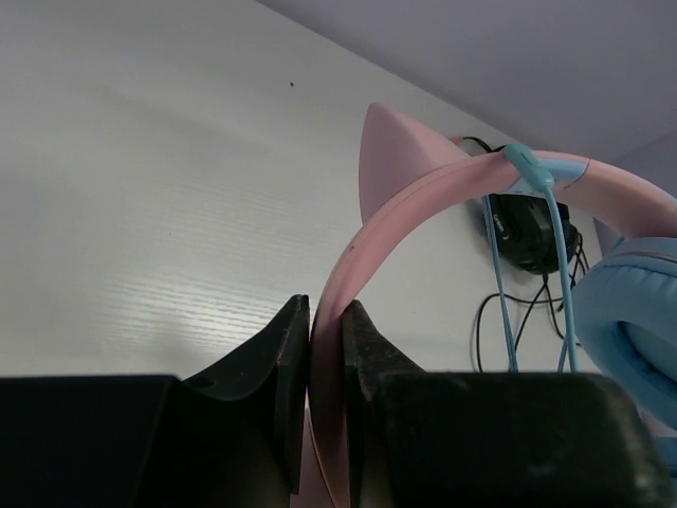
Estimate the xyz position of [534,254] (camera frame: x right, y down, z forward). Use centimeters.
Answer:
(23.3, -0.7, 49.7)

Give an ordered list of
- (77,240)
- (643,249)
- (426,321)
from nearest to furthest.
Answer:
(643,249), (77,240), (426,321)

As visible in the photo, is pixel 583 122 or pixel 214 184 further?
pixel 583 122

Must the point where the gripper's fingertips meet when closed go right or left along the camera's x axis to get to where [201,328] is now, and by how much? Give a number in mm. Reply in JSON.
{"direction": "left", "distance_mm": 97}

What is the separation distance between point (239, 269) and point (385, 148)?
0.213 m

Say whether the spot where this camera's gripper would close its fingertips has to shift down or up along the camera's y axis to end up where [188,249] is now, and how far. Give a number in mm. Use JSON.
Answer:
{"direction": "up", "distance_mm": 24}

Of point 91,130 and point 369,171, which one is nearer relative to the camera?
point 369,171

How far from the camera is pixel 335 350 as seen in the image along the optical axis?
0.127 m

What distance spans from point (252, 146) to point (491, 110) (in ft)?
1.332

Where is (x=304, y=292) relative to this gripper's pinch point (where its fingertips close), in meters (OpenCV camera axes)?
(-0.027, 0.012, 0.211)

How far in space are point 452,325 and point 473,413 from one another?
1.433 feet

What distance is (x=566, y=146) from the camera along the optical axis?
700 mm

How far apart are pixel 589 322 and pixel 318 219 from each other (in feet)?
0.860

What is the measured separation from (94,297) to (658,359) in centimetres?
30.9

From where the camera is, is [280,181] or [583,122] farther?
[583,122]

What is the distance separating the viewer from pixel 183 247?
315 mm

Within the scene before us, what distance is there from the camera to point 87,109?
306 millimetres

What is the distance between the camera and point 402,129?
0.147 m

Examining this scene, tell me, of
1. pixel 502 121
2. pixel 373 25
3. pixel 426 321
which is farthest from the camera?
pixel 502 121

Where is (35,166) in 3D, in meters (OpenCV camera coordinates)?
(-0.206, -0.063, 0.275)

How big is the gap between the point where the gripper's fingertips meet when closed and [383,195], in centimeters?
4.5

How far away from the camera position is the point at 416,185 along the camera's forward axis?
0.134 metres

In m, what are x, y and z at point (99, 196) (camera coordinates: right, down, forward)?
(-0.172, -0.045, 0.293)

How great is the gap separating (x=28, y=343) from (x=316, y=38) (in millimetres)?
411

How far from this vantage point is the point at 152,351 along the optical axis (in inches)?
11.03

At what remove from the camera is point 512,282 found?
1.766 ft

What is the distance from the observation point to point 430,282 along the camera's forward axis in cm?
45.3
